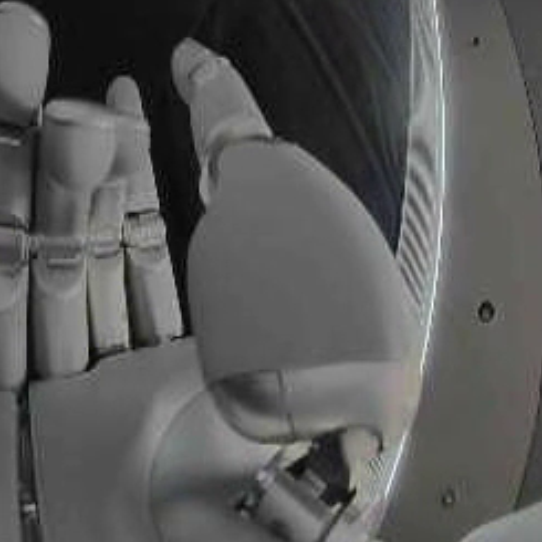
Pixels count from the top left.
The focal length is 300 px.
<question>I'm trying to figure out if point [368, 167] or point [319, 131] is closer to the camera. Which?
(A) point [368, 167] (B) point [319, 131]</question>
<answer>(B)</answer>
<question>Camera-to-point [397, 71] range?
(A) 1.3 m (B) 1.9 m (C) 2.8 m</question>
<answer>(B)</answer>
<question>How far off is point [403, 58] from point [266, 12]?
(A) 1.8 m (B) 6.2 m (C) 11.5 m (D) 3.3 m</question>
<answer>(A)</answer>
<question>How far back from the lens is point [266, 12]?
(A) 0.4 m (B) 1.7 m (C) 0.8 m (D) 0.2 m</question>
<answer>(C)</answer>
<question>Is the gap between the camera and point [403, 58] smaller than 1 m?
(A) No (B) Yes</question>
<answer>(A)</answer>
<question>Depth reading at point [381, 109]?
(A) 2.9 m (B) 1.7 m</question>
<answer>(B)</answer>
